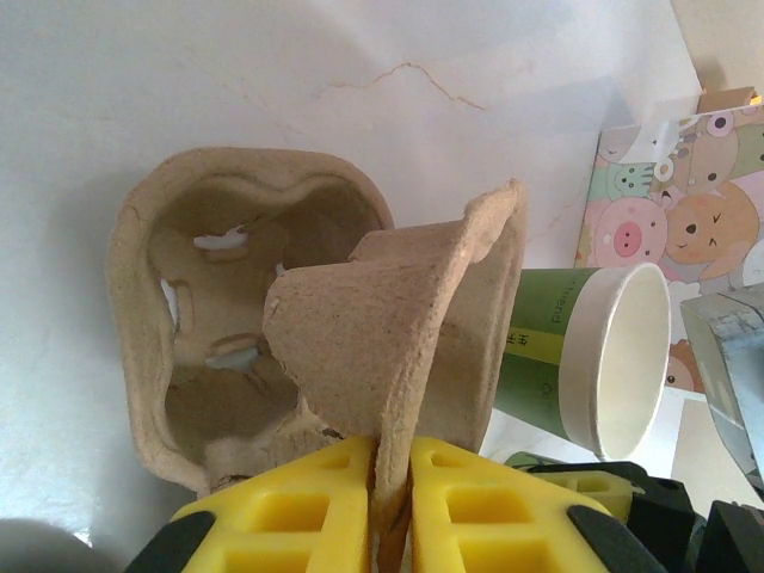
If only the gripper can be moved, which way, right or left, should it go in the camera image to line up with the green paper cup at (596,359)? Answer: right
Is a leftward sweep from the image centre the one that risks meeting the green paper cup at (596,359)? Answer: no
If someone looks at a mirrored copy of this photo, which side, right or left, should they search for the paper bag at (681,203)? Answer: left
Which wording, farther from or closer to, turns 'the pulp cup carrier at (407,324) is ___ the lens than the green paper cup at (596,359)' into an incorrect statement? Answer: farther from
